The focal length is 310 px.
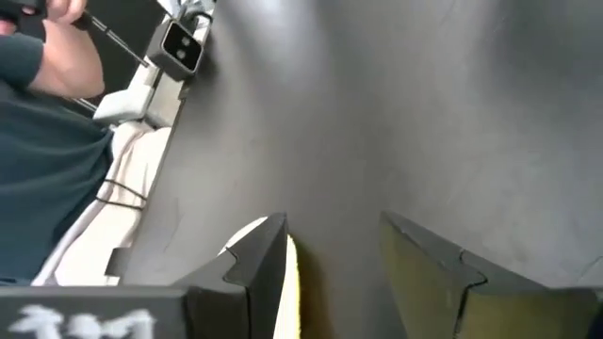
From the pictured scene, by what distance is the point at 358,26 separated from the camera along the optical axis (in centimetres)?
25.2

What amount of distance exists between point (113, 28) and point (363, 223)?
2702 millimetres

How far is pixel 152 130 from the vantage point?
87.8 cm

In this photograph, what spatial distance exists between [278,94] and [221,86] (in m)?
0.077

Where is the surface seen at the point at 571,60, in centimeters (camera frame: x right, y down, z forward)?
(14.7, -6.1, 16.5)

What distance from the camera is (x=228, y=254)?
0.071m

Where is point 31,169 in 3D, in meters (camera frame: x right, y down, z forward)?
(-0.579, -0.004, 0.647)

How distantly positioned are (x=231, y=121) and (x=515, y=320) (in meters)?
0.260

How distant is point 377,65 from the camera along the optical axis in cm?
22.6

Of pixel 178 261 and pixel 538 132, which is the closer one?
pixel 538 132

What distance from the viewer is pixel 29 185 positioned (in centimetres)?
64.2

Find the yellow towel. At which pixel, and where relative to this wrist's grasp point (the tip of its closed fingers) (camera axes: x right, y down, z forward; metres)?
(294,274), offset (-0.015, 0.038, 0.059)

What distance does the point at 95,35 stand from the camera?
6.957 feet

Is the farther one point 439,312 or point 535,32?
point 535,32

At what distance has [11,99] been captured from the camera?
628 mm

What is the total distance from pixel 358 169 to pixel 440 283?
5.31 inches

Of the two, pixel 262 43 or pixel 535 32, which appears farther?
pixel 262 43

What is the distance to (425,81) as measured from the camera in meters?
0.202
